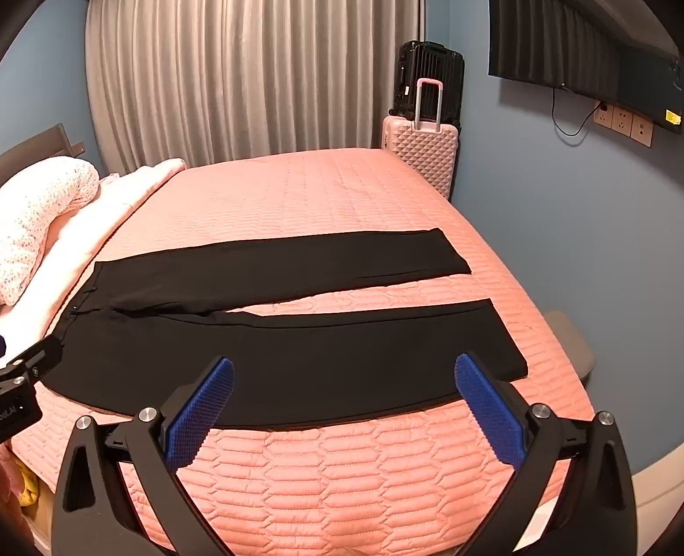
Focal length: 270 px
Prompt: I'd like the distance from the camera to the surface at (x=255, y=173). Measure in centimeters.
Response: Looks like 96.1 cm.

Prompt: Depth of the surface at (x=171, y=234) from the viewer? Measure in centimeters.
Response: Depth: 61.7 cm.

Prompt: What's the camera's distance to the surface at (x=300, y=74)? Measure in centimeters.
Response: The surface at (x=300, y=74) sits about 126.4 cm away.

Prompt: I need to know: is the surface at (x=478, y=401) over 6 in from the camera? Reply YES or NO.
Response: NO

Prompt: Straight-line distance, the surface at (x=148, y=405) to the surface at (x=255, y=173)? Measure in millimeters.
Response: Straight line: 909 mm.

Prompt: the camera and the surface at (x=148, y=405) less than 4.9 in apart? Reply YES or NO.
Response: NO

